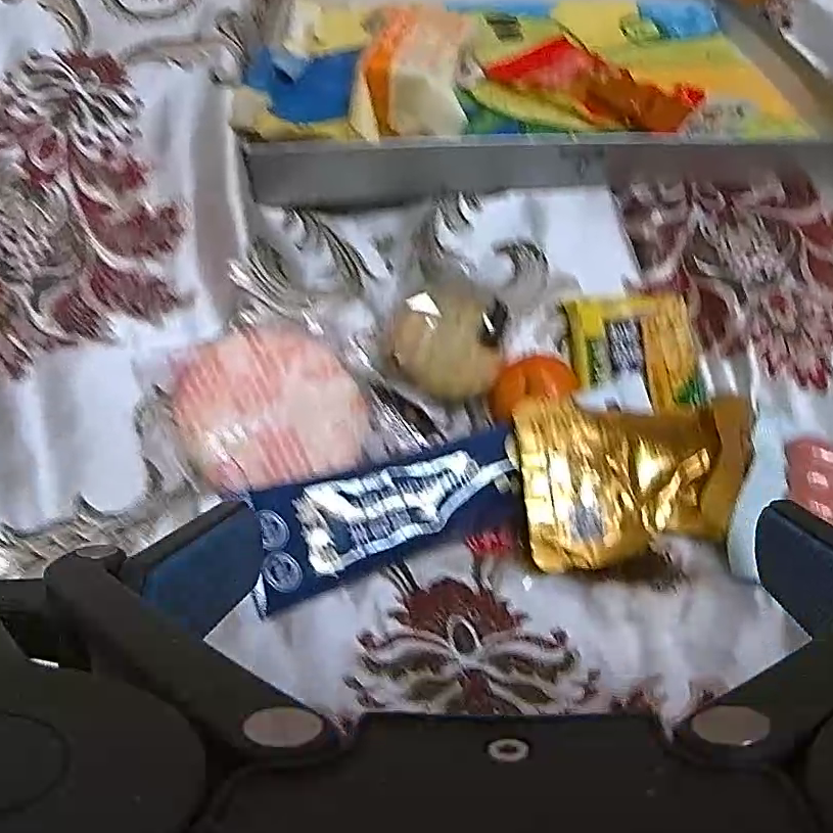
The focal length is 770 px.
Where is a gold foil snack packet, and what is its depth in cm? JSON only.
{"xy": [604, 478], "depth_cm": 26.6}
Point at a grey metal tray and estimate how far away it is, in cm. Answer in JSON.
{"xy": [326, 174], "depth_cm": 36.0}
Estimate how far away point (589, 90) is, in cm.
44.8
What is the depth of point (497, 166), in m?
0.37
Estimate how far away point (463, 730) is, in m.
0.06
